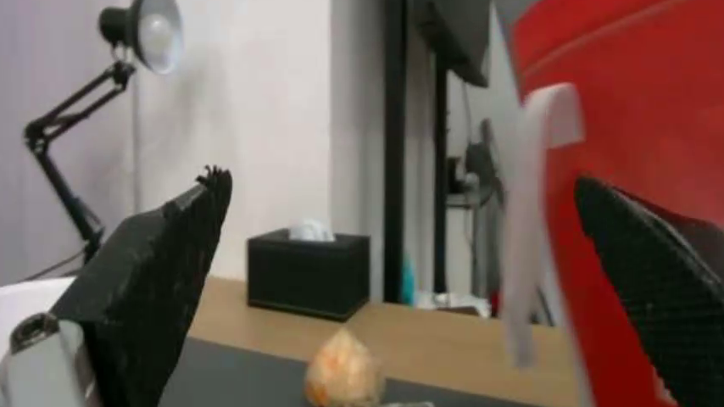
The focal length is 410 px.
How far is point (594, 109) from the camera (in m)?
0.19
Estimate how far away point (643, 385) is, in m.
0.17
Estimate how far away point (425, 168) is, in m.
1.29
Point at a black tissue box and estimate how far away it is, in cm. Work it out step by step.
Location: (309, 278)
Opposite edges: (248, 269), (369, 280)
Size in the image = √((369 − 248)² + (280 − 269)²) = 121 px
True size ≈ 22.1 cm
Depth = focal length × true size ÷ size in the image = 410 × 22.1 ÷ 121 = 74.9 cm
